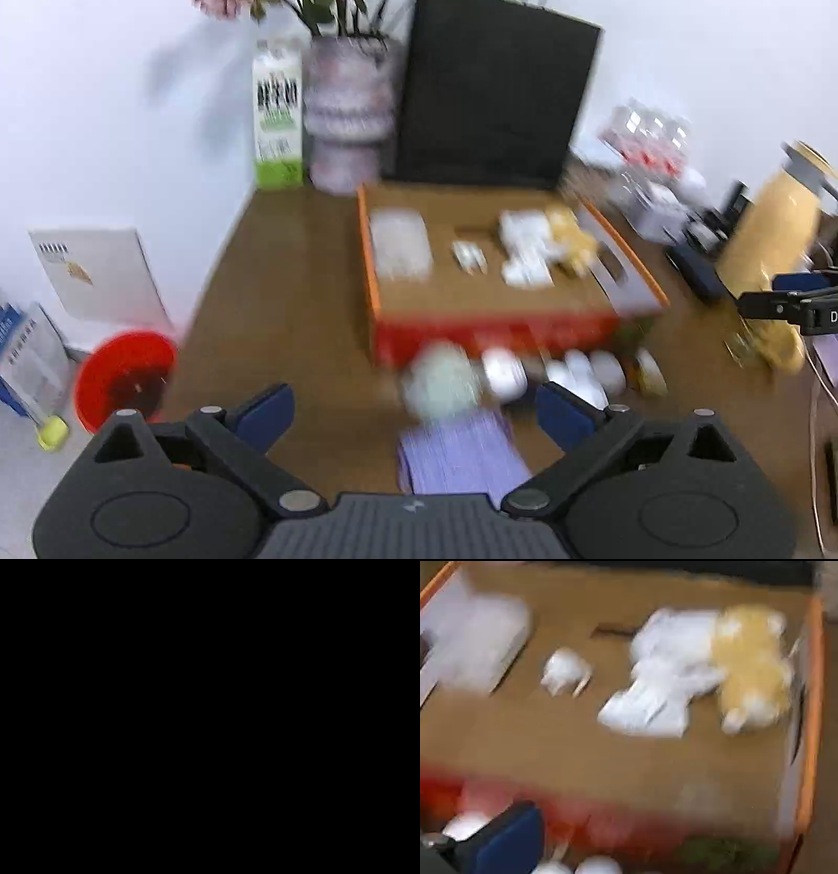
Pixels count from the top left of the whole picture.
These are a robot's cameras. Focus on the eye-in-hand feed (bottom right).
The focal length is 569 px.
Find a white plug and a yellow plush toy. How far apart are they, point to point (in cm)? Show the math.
White plug: pixel (565, 674), depth ~ 44.5 cm
Yellow plush toy: pixel (754, 664), depth ~ 41.0 cm
Offset across the image ~ 14.6 cm
Depth offset = 44.5 - 41.0 = 3.5 cm
Distance = sqrt(offset across the image**2 + depth offset**2) = sqrt(14.6**2 + 3.5**2) = 15.0 cm
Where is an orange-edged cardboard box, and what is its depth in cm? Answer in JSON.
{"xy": [811, 706], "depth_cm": 35.4}
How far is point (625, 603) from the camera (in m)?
0.481
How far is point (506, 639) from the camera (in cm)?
45.7
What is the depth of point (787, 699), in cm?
41.0
